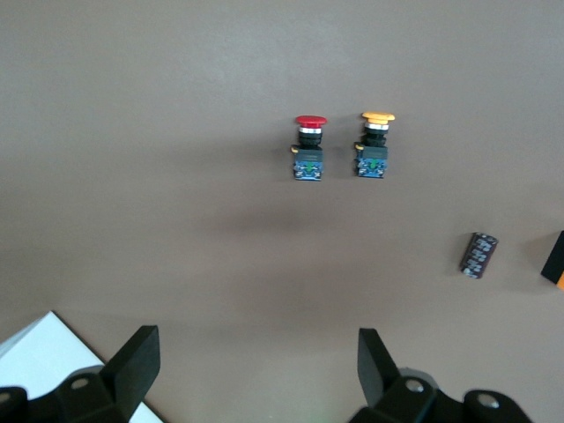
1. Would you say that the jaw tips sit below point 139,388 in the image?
no
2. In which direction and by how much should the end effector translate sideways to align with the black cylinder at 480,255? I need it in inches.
11 to the right
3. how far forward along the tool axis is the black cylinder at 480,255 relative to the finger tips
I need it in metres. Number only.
0.31
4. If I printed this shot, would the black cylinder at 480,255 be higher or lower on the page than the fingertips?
higher
